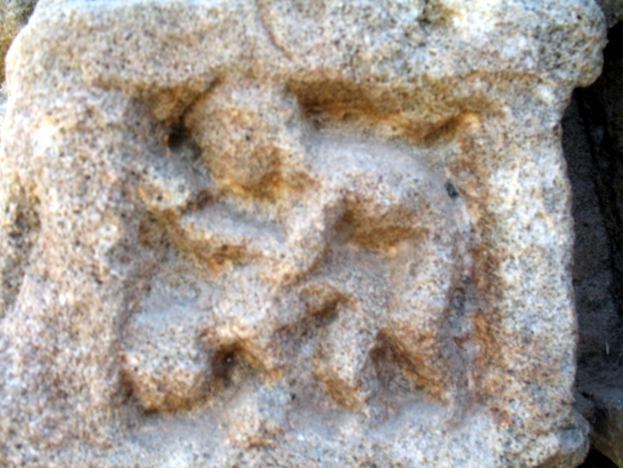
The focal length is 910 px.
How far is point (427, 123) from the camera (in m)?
0.671
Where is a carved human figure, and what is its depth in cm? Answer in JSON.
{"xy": [301, 254], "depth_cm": 63.8}
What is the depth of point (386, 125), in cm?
68.3
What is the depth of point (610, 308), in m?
0.825
